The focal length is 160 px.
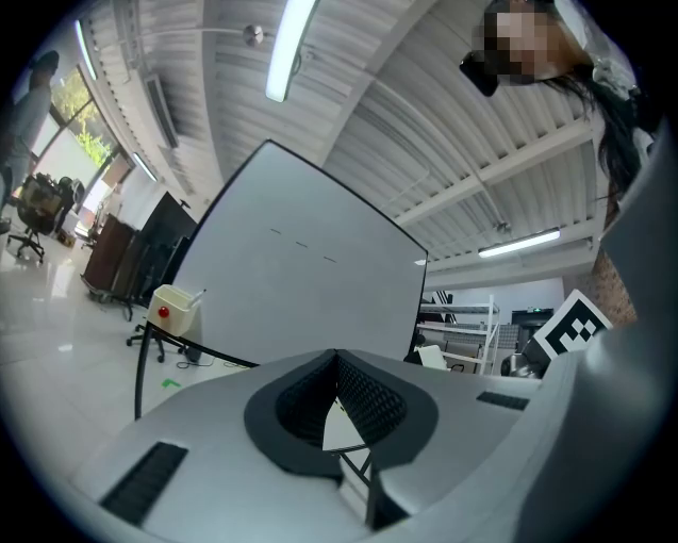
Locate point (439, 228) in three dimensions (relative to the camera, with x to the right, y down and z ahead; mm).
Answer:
(1759, -759, 2508)

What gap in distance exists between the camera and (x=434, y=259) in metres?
3.513

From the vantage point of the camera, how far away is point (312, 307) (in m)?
0.608

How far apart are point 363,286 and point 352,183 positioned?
2.098 meters

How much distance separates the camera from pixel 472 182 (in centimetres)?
140.9

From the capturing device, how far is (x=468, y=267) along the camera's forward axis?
9.624 ft

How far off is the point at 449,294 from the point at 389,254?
412.7 centimetres

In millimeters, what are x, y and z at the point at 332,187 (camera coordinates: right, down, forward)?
(-31, -404, 723)

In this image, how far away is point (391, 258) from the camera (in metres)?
0.853

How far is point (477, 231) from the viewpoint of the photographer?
7.085ft

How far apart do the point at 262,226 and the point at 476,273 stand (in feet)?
12.655

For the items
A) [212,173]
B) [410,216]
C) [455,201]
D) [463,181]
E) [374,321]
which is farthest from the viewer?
[212,173]

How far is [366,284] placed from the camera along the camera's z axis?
2.453 ft

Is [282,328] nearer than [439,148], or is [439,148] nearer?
[282,328]

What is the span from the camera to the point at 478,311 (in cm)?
245.7

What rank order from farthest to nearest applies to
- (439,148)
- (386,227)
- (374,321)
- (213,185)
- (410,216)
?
(213,185)
(410,216)
(439,148)
(386,227)
(374,321)

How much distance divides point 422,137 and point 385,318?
6.053 ft

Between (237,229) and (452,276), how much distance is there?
4076mm

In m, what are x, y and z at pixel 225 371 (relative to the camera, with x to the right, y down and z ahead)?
(-1.518, 1.333, 1.676)

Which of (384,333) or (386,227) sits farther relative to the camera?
(386,227)

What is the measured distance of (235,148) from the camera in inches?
82.69

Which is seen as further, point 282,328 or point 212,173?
point 212,173

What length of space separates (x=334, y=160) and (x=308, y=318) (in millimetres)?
2194
